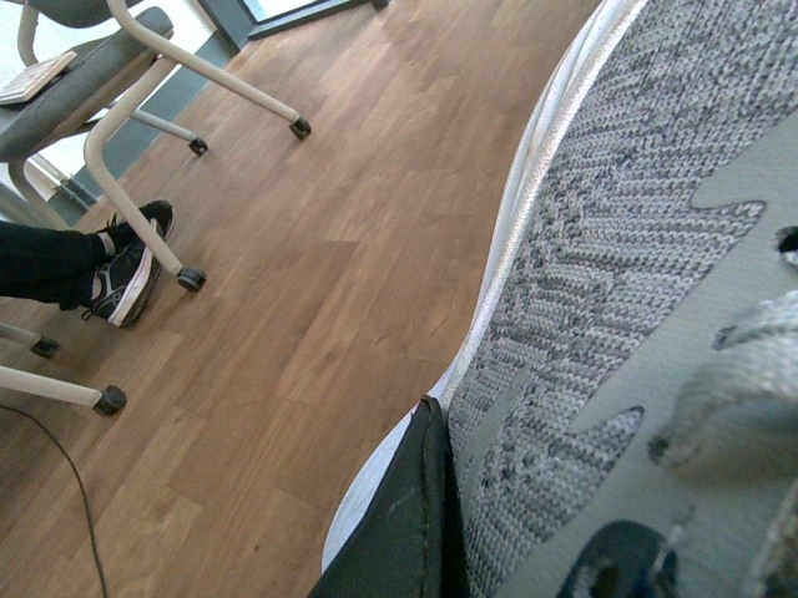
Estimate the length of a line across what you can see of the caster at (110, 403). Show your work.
True size ≈ 5.4 cm
Edge pixels: (104, 415), (119, 389)
Apparent size = sqrt((119 - 104)^2 + (415 - 389)^2) = 30 px
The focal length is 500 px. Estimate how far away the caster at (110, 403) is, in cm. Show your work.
Depth = focal length * true size / apparent size = 500 * 5.4 / 30 = 90.0 cm
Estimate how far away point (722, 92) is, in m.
0.072
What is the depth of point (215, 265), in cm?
112.0
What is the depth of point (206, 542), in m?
0.682
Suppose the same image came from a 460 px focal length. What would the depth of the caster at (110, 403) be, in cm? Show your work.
Depth = focal length * true size / apparent size = 460 * 5.4 / 30 = 82.8 cm
